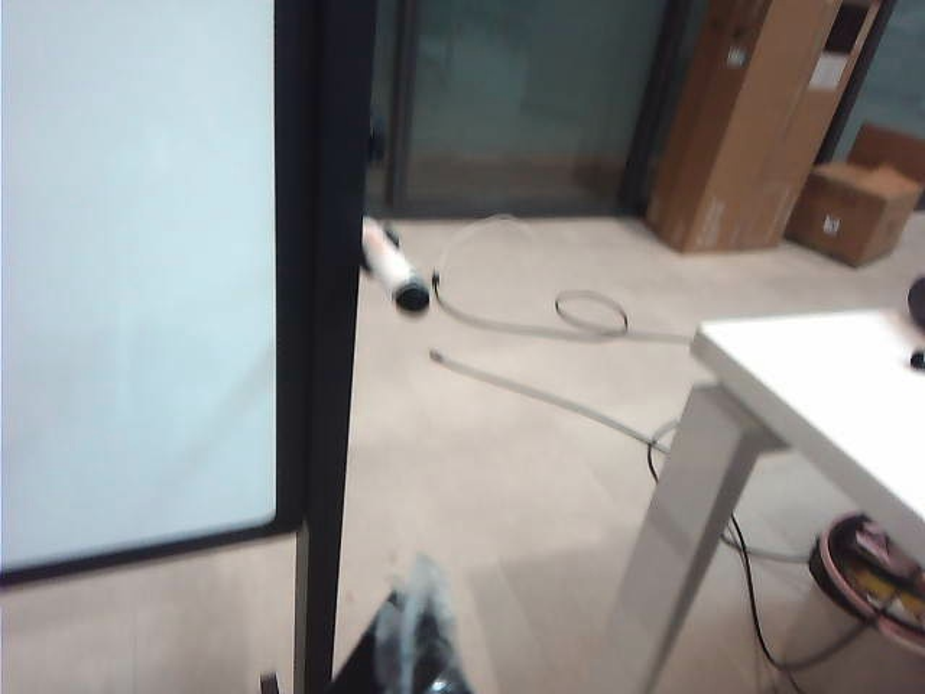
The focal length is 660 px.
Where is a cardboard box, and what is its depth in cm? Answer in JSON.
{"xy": [772, 64], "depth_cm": 228.3}
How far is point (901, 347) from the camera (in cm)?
51.7
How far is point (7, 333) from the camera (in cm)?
27.4
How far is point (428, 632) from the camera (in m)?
0.085
